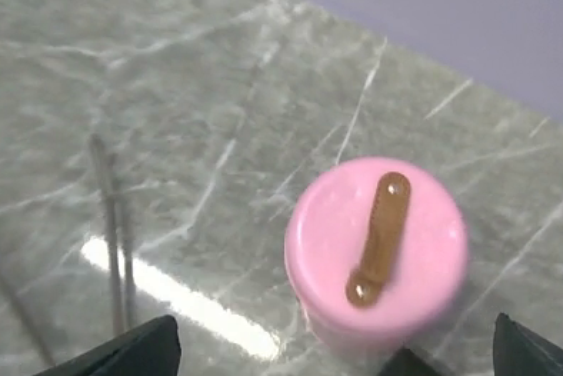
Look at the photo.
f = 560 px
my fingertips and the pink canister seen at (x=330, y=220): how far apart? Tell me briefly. Looks like 183 millimeters.
